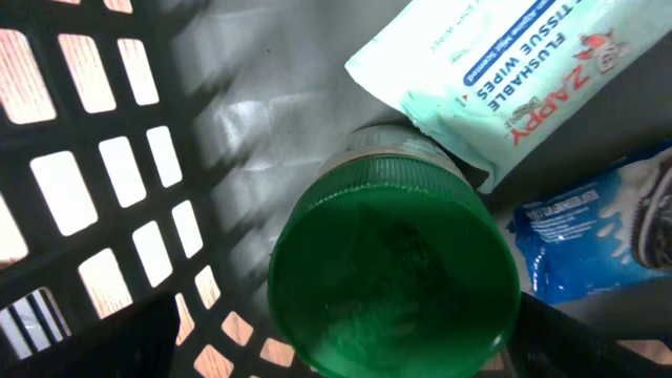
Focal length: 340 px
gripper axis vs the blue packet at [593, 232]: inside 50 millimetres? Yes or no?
No
